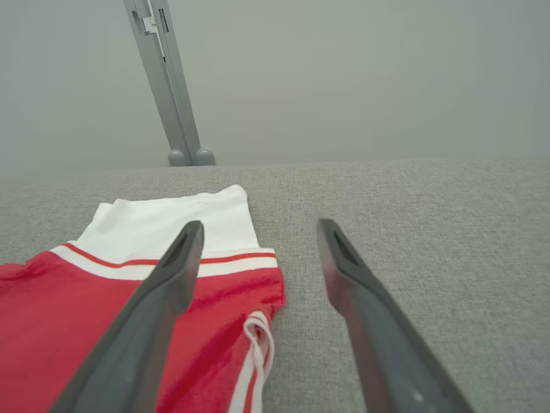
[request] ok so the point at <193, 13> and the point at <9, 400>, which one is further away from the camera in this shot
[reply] the point at <193, 13>
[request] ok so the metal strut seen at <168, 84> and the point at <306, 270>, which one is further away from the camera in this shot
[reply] the metal strut seen at <168, 84>
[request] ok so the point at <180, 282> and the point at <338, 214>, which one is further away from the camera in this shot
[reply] the point at <338, 214>
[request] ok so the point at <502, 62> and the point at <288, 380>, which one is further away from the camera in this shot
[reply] the point at <502, 62>
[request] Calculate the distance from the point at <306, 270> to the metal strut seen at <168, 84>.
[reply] 50.6 cm
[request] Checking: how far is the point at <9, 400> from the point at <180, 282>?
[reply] 13.2 cm
